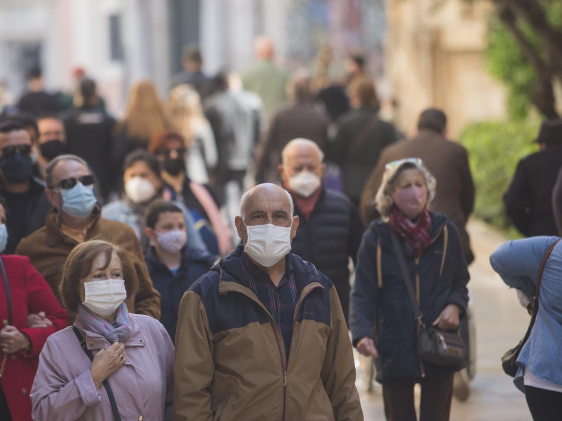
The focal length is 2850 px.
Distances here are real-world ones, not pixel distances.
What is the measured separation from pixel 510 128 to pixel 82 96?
37.2 ft

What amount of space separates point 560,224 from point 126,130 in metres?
9.47

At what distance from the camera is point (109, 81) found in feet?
234

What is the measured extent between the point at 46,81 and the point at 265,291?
64804mm

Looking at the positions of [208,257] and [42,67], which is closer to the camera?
[208,257]

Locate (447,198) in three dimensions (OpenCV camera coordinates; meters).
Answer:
(1.11, -0.08, 18.96)

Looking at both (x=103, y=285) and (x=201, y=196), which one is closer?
(x=103, y=285)

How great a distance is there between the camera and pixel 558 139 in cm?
1882

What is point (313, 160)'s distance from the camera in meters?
16.2

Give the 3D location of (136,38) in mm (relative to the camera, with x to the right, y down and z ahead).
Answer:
(-3435, -4111, 68083)

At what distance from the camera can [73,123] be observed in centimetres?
2688

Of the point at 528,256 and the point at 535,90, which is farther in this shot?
the point at 535,90

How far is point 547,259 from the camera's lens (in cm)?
1133

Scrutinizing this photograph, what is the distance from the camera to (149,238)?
14.6 metres

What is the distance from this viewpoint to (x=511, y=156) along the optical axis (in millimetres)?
34438

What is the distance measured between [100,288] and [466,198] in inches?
363

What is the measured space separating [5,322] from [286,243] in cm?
217

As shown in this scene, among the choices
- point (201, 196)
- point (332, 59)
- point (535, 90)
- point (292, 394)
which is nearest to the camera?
point (292, 394)

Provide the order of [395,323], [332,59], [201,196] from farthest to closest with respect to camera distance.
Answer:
[332,59] > [201,196] > [395,323]

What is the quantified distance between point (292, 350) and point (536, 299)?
192 cm

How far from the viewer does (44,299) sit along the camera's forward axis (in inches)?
477

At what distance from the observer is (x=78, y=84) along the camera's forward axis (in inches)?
1135

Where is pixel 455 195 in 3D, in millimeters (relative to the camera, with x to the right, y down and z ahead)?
(1157, -101, 18994)
